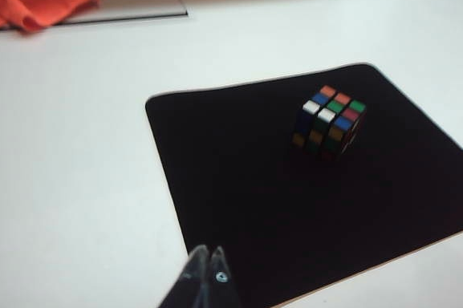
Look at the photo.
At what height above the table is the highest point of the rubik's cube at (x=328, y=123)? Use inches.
2.4 inches
